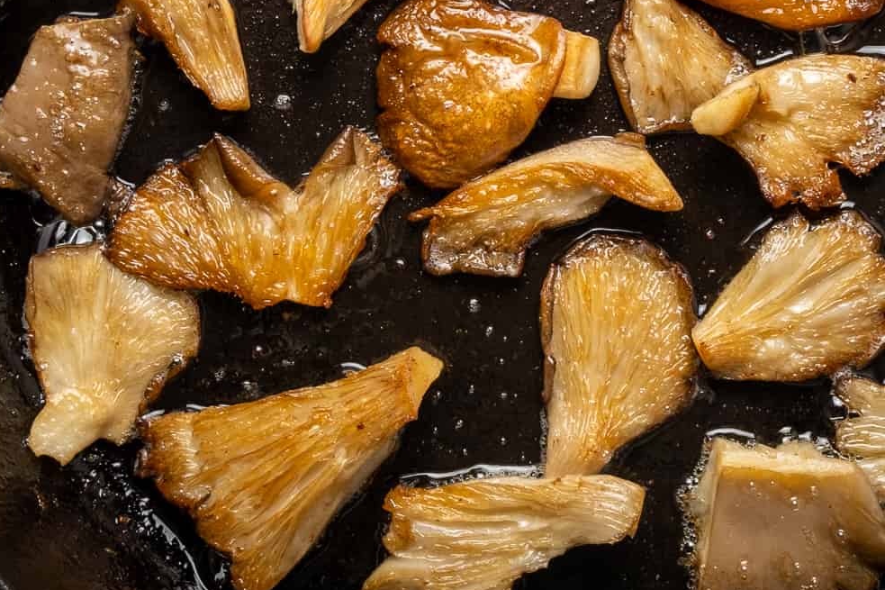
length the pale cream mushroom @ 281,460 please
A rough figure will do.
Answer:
54 millimeters.
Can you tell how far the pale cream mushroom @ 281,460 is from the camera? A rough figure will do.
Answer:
418 millimeters.
